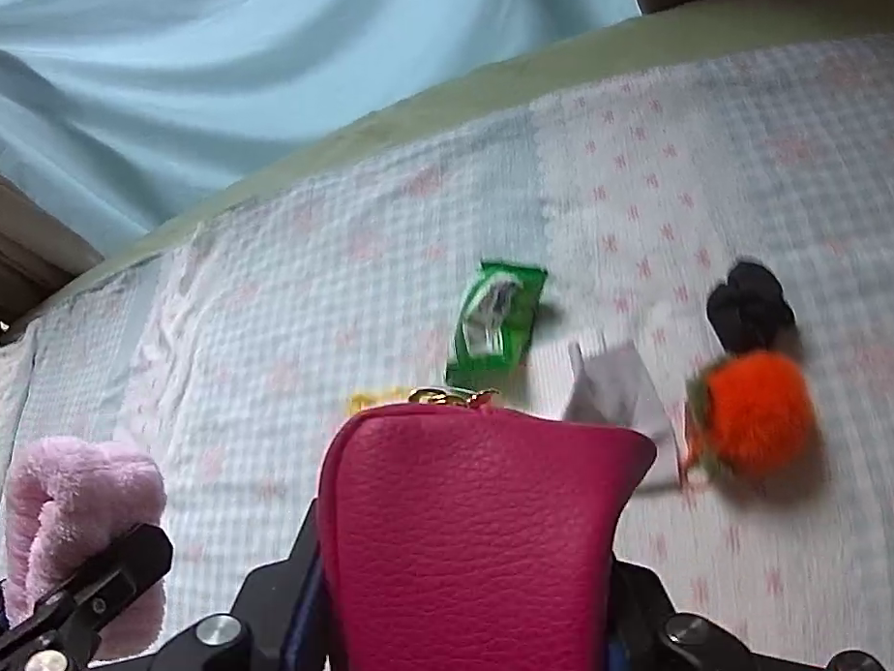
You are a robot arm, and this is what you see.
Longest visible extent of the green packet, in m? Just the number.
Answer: 0.103
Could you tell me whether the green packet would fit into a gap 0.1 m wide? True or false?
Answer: true
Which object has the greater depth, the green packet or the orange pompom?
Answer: green packet
